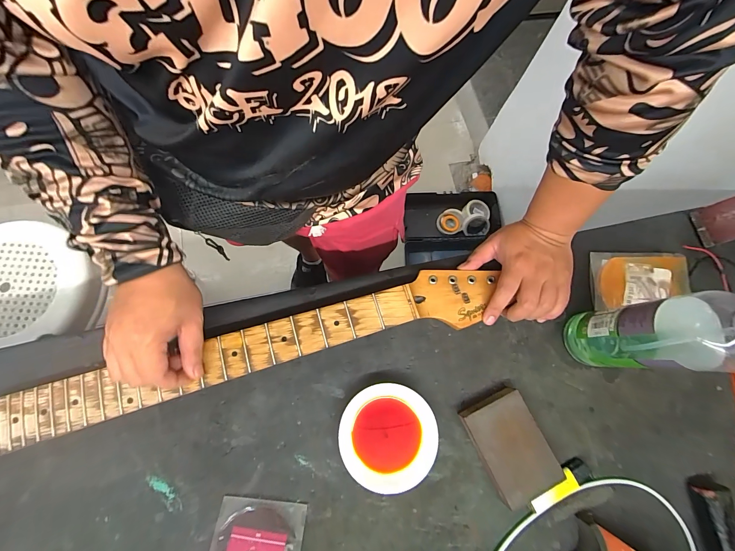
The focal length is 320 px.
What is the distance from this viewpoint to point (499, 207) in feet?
3.85

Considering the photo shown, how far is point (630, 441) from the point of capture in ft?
1.19

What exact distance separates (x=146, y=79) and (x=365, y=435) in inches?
14.80

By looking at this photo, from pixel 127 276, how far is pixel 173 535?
27.0 centimetres

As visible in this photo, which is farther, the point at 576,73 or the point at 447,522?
the point at 447,522

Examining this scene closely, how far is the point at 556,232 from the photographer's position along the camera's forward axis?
0.38m

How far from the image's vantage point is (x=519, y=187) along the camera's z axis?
105.7 cm

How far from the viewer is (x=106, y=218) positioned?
28.1 cm

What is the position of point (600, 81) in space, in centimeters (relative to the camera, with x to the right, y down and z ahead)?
(17.6, -14.6, 24.0)

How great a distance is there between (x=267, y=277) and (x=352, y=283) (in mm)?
797

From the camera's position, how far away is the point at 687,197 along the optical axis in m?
0.57

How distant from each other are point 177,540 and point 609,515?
1.501 feet

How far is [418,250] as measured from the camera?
3.922ft

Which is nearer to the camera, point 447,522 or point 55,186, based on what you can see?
point 55,186

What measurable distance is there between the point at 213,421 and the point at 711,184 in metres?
0.83

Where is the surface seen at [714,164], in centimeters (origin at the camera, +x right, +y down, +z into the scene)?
(59.4, -19.1, 54.5)

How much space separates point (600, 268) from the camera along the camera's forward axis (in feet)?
1.35

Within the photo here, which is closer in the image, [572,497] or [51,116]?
[51,116]

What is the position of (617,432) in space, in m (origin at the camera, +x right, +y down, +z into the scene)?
(0.285, 0.179, 0.363)

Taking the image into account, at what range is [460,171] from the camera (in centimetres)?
132.5

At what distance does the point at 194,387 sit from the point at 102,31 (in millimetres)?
307
